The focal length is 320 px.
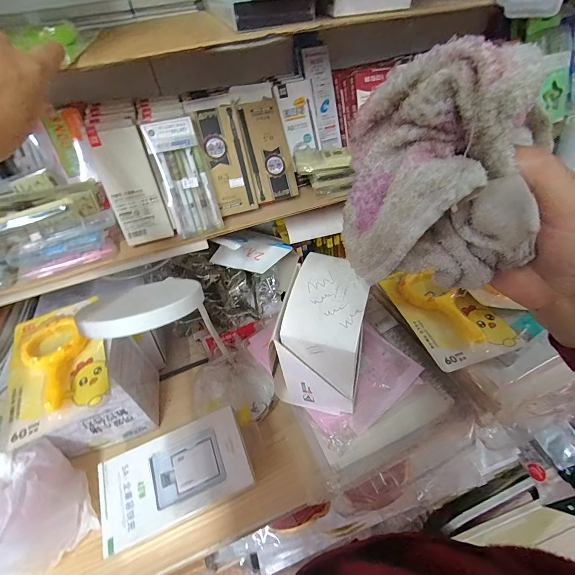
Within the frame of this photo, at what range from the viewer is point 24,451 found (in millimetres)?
393

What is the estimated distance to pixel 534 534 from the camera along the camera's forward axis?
1.005 m

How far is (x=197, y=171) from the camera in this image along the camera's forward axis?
45.2cm

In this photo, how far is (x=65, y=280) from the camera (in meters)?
0.448

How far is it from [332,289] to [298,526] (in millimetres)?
474

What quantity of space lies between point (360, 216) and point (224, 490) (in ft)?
1.216

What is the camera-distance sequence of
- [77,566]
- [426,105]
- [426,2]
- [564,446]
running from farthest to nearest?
[564,446] > [426,2] > [77,566] > [426,105]

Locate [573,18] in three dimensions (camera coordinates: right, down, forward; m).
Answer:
(0.545, -0.513, 0.596)

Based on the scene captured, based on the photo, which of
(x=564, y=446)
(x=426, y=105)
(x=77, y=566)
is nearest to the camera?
(x=426, y=105)

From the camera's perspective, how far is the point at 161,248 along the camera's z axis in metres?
0.477

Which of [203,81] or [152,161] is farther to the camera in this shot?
[203,81]

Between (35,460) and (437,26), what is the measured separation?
110.6 cm

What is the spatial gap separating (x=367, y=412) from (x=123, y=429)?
349 mm

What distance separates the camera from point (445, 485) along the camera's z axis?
537 millimetres

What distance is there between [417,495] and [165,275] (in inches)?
22.58

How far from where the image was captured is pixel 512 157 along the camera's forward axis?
0.150 metres

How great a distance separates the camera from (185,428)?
0.430 meters

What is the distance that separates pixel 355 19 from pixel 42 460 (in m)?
0.656

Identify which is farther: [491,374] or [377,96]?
[491,374]

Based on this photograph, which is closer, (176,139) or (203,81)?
(176,139)

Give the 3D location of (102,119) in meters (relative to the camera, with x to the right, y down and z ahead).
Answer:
(-0.253, -0.230, 0.432)

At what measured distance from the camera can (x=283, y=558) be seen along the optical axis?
1.747 feet

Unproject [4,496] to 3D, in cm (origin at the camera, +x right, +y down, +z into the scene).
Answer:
(-31.2, 23.0, 35.1)
